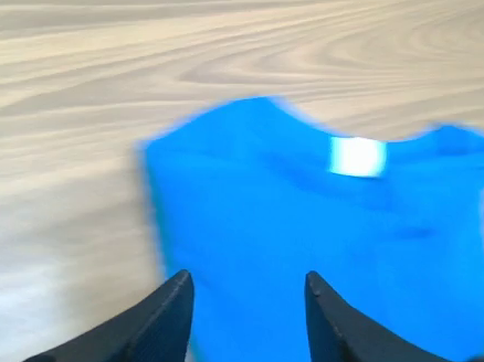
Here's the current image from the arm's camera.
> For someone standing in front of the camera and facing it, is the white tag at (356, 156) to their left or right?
Left.
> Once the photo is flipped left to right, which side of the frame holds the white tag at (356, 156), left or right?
Left.
